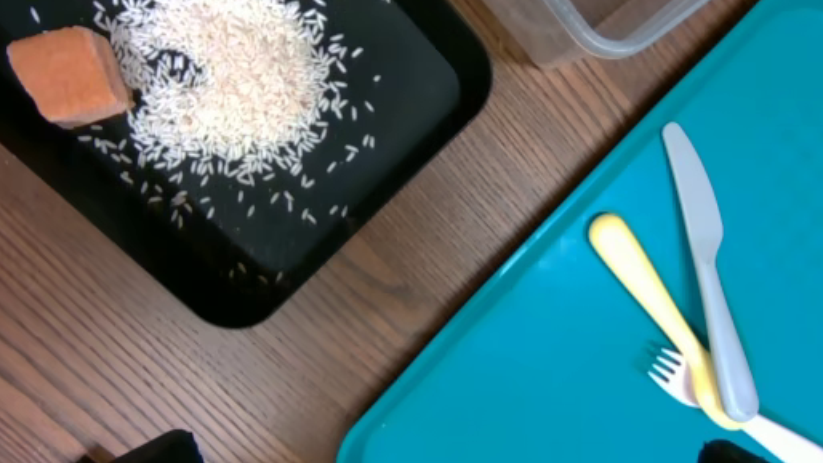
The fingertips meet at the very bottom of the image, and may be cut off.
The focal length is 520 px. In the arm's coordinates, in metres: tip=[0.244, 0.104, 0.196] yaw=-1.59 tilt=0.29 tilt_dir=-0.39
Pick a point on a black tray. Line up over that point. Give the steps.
Black tray: at (232, 263)
Spot straight below the gripper: (409, 268)
Gap right in the image: about -0.095 m
Gap up in the image: about 0.004 m
Image right, in the arm's axes = (cos(yaw), sin(yaw)) = (cos(-1.59), sin(-1.59)) = (-0.019, -1.000)
Image up, in the arm's axes = (-sin(yaw), cos(yaw)) = (1.000, -0.019)
Move = gap right * image right + gap up * image up = -0.095 * (-0.019, -1.000) + 0.004 * (1.000, -0.019) = (0.006, 0.095) m
New position = tip + move = (0.244, 0.104) + (0.006, 0.095) = (0.250, 0.199) m
Length of the move = sqrt(0.006^2 + 0.095^2) = 0.095 m
Lined up already (within 0.02 m)? 0.095 >= 0.02, so no
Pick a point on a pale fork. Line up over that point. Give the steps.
Pale fork: at (806, 457)
Spot straight below the gripper: (409, 268)
Gap right in the image: about 0.256 m
Gap up in the image: about -0.125 m
Image right, in the arm's axes = (cos(yaw), sin(yaw)) = (cos(-1.59), sin(-1.59)) = (-0.019, -1.000)
Image up, in the arm's axes = (-sin(yaw), cos(yaw)) = (1.000, -0.019)
Move = gap right * image right + gap up * image up = 0.256 * (-0.019, -1.000) + (-0.125) * (1.000, -0.019) = (-0.130, -0.254) m
New position = tip + move = (0.244, 0.104) + (-0.130, -0.254) = (0.114, -0.150) m
Length of the move = sqrt((-0.130)^2 + (-0.254)^2) = 0.285 m
Lined up already (within 0.02 m)? 0.285 >= 0.02, so no
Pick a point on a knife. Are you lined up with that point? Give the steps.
Knife: at (702, 220)
Spot straight below the gripper: (409, 268)
Gap right in the image: about 0.168 m
Gap up in the image: about 0.028 m
Image right, in the arm's axes = (cos(yaw), sin(yaw)) = (cos(-1.59), sin(-1.59)) = (-0.019, -1.000)
Image up, in the arm's axes = (-sin(yaw), cos(yaw)) = (1.000, -0.019)
Move = gap right * image right + gap up * image up = 0.168 * (-0.019, -1.000) + 0.028 * (1.000, -0.019) = (0.025, -0.169) m
New position = tip + move = (0.244, 0.104) + (0.025, -0.169) = (0.269, -0.065) m
Length of the move = sqrt(0.025^2 + (-0.169)^2) = 0.171 m
Lined up (within 0.02 m)? 0.171 >= 0.02, so no
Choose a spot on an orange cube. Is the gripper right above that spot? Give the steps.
Orange cube: at (61, 60)
Spot straight below the gripper: (409, 268)
Gap right in the image: about -0.157 m
Gap up in the image: about 0.102 m
Image right, in the arm's axes = (cos(yaw), sin(yaw)) = (cos(-1.59), sin(-1.59)) = (-0.019, -1.000)
Image up, in the arm's axes = (-sin(yaw), cos(yaw)) = (1.000, -0.019)
Move = gap right * image right + gap up * image up = -0.157 * (-0.019, -1.000) + 0.102 * (1.000, -0.019) = (0.105, 0.155) m
New position = tip + move = (0.244, 0.104) + (0.105, 0.155) = (0.349, 0.259) m
Length of the move = sqrt(0.105^2 + 0.155^2) = 0.187 m
Lined up (within 0.02 m)? 0.187 >= 0.02, so no
